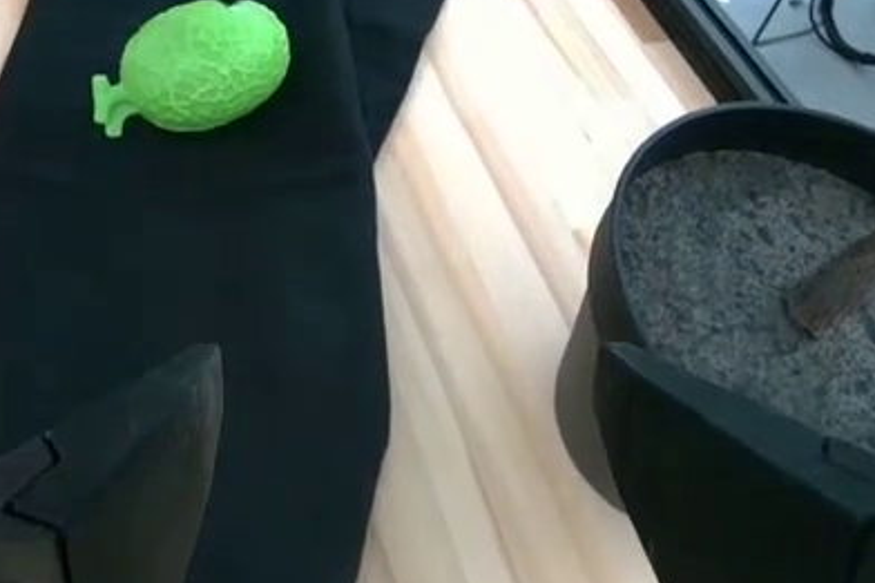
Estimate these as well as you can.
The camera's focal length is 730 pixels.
The light green bumpy fruit @ <206, 56> has a width of 0.066 m.
From the lens, the light green bumpy fruit @ <206, 56> is about 0.280 m away.
